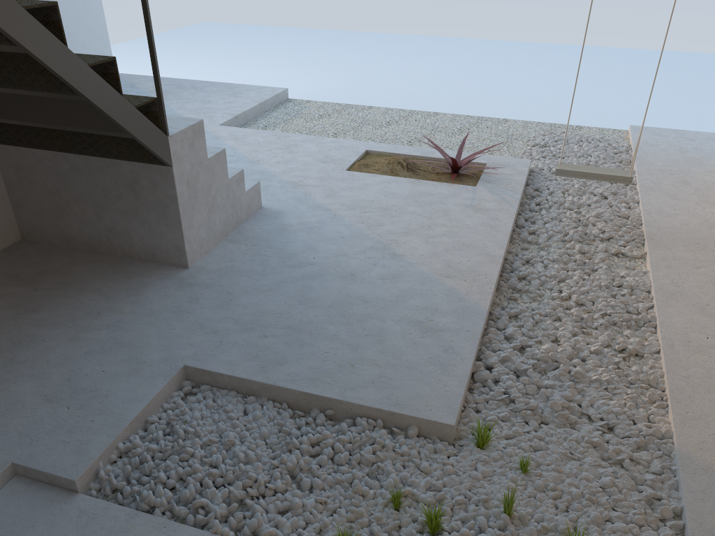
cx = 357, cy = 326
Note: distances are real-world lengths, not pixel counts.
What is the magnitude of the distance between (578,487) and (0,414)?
7.29ft

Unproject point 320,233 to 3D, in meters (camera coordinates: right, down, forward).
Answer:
(-0.23, -0.58, 3.83)

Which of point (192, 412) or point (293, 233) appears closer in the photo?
point (192, 412)

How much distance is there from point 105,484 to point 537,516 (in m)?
1.53

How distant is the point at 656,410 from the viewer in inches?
102

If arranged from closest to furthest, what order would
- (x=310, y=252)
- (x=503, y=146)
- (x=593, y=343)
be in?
(x=593, y=343) → (x=310, y=252) → (x=503, y=146)

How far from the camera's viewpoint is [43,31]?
2.21 m

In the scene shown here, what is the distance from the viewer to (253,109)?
638cm

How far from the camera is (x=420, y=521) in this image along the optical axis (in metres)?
2.08

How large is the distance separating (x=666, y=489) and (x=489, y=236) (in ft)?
6.47

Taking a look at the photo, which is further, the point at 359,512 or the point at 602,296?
the point at 602,296

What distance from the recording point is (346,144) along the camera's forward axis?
17.5 feet

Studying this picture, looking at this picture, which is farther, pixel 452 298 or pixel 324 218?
pixel 324 218

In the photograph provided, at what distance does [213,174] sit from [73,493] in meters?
1.97

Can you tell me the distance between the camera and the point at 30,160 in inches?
133

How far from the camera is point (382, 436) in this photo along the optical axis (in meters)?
2.40

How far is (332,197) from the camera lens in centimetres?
433

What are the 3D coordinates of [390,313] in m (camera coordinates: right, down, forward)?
(0.16, -0.07, 3.06)

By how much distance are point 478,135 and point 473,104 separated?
3983 mm

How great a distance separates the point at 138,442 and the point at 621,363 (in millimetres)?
2147

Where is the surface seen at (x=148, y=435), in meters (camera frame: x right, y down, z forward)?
(-0.83, 0.43, 2.46)

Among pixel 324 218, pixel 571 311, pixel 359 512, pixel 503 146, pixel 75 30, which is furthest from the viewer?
pixel 75 30

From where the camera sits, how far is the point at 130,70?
11368 mm
